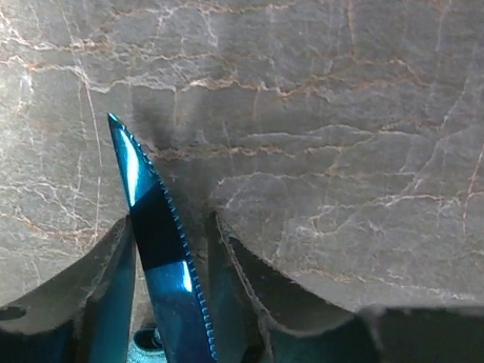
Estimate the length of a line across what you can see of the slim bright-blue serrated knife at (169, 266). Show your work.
Physical span ≈ 1.6 cm
Edge pixels: (145, 273), (192, 261)
Span in pixels = sqrt((192 - 145)^2 + (273 - 261)^2) = 49 px
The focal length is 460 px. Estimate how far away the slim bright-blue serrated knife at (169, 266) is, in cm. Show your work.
Depth = focal length * physical span / span in pixels = 460 * 1.6 / 49 = 15.0 cm
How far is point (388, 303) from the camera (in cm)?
16.4
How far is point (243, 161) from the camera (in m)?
0.144
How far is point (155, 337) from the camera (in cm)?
16.4
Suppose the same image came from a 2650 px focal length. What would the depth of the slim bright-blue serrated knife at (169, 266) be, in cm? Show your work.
Depth = focal length * physical span / span in pixels = 2650 * 1.6 / 49 = 86.5 cm
